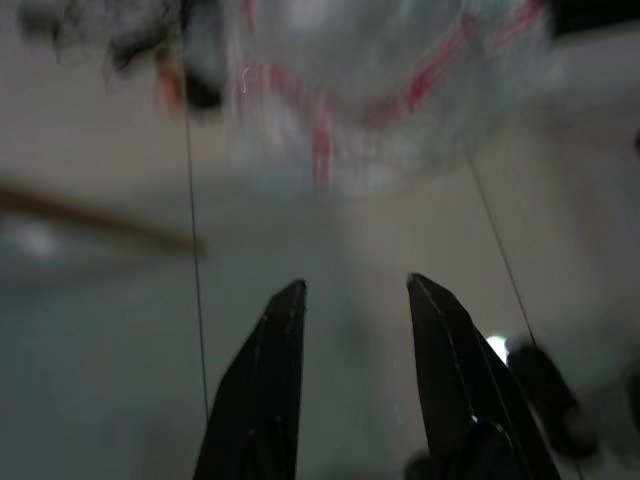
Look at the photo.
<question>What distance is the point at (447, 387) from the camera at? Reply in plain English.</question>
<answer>The camera sees the point at (447, 387) at a depth of 0.077 m.</answer>
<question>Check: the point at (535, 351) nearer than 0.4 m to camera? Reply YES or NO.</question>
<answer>NO.</answer>
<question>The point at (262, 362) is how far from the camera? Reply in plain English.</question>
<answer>The point at (262, 362) appears at a camera distance of 0.079 m.</answer>
